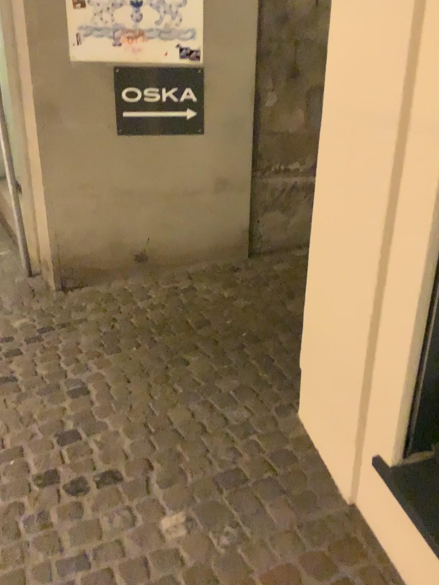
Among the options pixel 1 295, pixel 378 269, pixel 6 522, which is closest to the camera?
pixel 378 269

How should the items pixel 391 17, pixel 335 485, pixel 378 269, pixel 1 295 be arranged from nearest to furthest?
pixel 391 17 → pixel 378 269 → pixel 335 485 → pixel 1 295

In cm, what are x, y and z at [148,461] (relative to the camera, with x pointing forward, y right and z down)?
(204, -26, 61)

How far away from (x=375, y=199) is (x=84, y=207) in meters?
2.56

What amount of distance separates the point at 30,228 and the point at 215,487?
9.12ft

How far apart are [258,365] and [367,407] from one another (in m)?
1.07

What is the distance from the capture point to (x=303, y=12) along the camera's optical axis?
11.9 ft

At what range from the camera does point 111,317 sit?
3312 millimetres

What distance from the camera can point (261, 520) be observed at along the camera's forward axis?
5.78 feet

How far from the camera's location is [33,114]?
358cm

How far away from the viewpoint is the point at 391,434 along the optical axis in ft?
5.06

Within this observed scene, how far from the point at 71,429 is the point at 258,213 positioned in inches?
91.2

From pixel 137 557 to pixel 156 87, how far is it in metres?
2.78

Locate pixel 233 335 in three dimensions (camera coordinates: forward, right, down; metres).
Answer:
(2.99, 0.08, 0.23)

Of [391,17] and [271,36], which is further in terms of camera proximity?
[271,36]

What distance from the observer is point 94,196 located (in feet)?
12.1

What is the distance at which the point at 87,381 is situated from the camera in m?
2.61

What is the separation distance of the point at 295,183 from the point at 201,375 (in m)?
1.96

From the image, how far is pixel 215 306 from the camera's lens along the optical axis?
11.0 feet

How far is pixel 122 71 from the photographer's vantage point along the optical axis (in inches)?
135

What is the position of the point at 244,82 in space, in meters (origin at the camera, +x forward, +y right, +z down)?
(3.65, 0.16, -1.36)

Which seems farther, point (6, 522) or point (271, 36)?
point (271, 36)

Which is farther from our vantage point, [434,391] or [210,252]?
[210,252]
